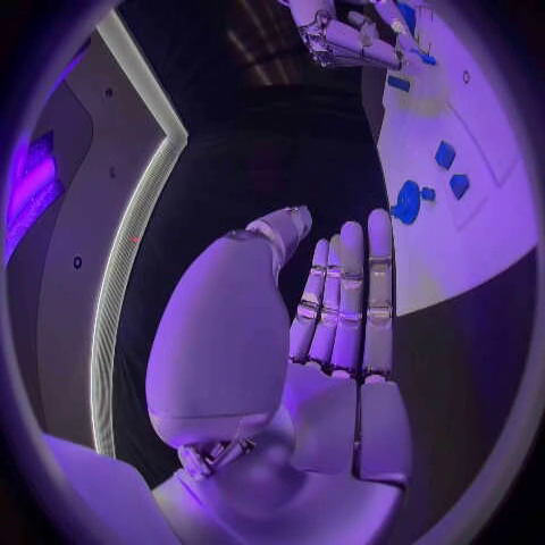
Query: How far into the scene is pixel [151, 157], counting from the camera? Give it in m.
Result: 1.193
Query: I need to know which is nearer the camera, pixel [193, 148] or pixel [231, 157].
Result: pixel [231, 157]
Query: Estimate how far from the lens pixel [401, 273] is. Give it in m.
Result: 0.228
Query: Would you say pixel [267, 162] sits under 2 m away from the camera? Reply YES or NO.
Result: YES
Query: I want the one farther from the camera, pixel [224, 169] or pixel [396, 232].
Result: pixel [224, 169]
Query: In the actual world, pixel [224, 169] is how far from pixel [401, 273]? Give it in m.
Result: 1.227
